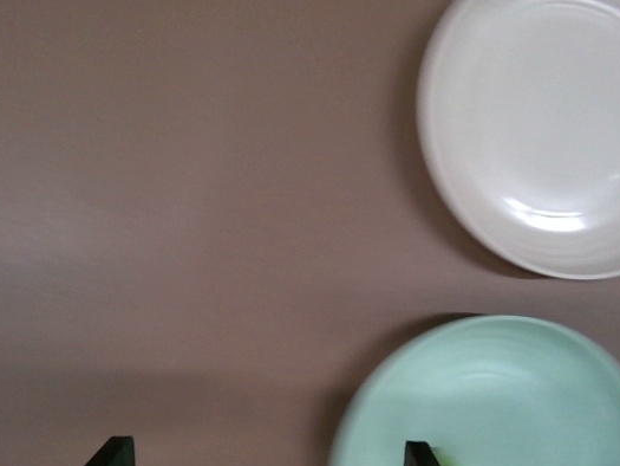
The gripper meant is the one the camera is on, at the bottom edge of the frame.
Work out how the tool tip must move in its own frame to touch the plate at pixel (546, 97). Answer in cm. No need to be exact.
17 to the right; 17 up; 14 forward
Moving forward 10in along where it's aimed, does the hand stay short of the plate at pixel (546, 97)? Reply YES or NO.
NO.
